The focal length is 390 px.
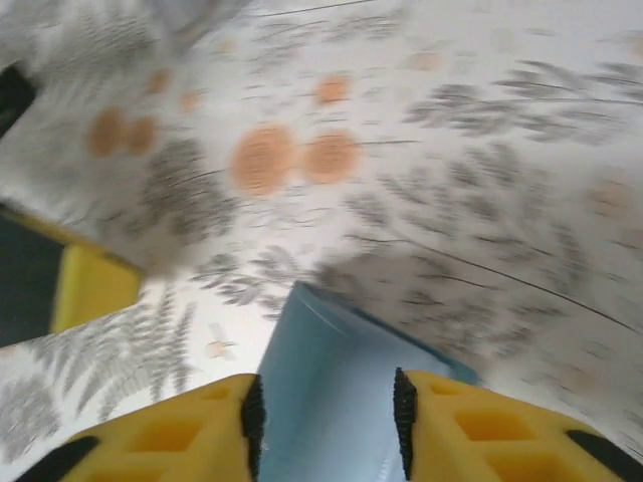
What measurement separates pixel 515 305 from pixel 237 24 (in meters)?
0.229

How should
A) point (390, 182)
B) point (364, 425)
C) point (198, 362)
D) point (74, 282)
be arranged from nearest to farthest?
point (364, 425) → point (74, 282) → point (390, 182) → point (198, 362)

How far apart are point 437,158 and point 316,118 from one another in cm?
6.9

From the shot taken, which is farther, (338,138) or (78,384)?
(78,384)

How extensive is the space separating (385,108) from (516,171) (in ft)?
0.225

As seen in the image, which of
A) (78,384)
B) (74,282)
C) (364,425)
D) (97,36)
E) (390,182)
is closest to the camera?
(364,425)

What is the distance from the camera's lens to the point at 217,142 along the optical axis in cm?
23.5

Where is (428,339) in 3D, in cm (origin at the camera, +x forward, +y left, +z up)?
(16.2, -4.3, -4.1)

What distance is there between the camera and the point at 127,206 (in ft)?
0.851

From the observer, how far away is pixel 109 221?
0.265 meters

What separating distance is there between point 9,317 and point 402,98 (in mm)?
188

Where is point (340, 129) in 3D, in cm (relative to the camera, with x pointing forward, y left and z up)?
(20.0, -0.8, 5.7)

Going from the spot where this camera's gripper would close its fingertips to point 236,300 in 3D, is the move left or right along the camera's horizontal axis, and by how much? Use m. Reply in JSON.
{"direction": "left", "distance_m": 0.047}

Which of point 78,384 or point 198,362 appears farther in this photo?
point 78,384

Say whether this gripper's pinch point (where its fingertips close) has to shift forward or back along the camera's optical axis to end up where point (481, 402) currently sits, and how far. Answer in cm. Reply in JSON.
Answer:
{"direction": "back", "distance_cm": 2.1}

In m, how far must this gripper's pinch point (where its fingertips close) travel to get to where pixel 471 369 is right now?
0.084

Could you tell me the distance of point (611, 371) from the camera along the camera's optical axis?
13.4 centimetres

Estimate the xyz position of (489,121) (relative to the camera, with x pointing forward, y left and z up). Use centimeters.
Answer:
(16.9, -7.1, 5.2)

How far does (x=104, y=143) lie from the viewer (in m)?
0.284

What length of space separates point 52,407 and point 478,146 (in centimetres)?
29.8

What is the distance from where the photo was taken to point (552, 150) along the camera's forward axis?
156 millimetres

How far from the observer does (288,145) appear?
212 mm

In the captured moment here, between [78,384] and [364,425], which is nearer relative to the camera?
[364,425]

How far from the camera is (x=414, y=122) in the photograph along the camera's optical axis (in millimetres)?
184

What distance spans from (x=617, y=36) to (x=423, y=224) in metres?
0.105

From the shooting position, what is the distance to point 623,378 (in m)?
0.133

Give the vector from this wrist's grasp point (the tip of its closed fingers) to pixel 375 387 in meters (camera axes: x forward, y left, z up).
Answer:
(0.041, -0.016, -0.015)
